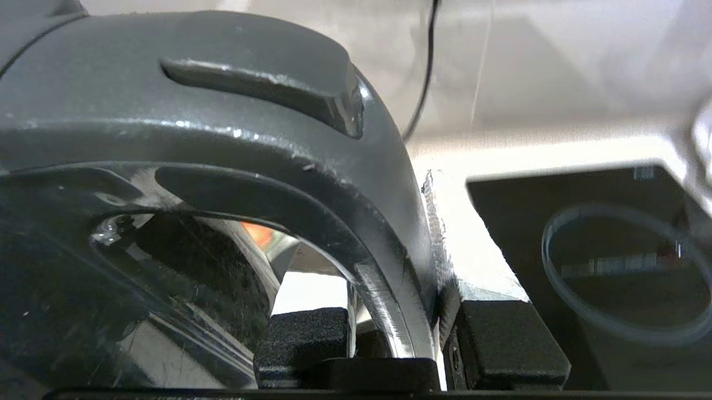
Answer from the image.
For the point at (633, 155) and the point at (655, 366), how much farther from the camera is the first? Use a full sentence. The depth of the point at (633, 155) exceeds that of the point at (655, 366) by 20.0 centimetres.
Report the depth value at the point at (617, 68). Use a full sentence. The camera sees the point at (617, 68) at a depth of 49.8 centimetres.
At what distance from the camera does the point at (632, 264) appear? Use a full sentence. The distance from the camera to the point at (632, 264) is 42.4 centimetres.
Find the real distance, not the image one, between the point at (633, 155) and the point at (632, 264). Use a full sentence. The vector from the point at (633, 155) to the point at (632, 264) has a length of 21.4 centimetres.
Along the viewing direction, how far away is the point at (640, 97)? Use a full sentence. In this image, the depth of the point at (640, 97) is roughly 53.4 centimetres.
What distance separates the point at (494, 220) from the camera? Use a full sentence. The depth of the point at (494, 220) is 49.0 centimetres.
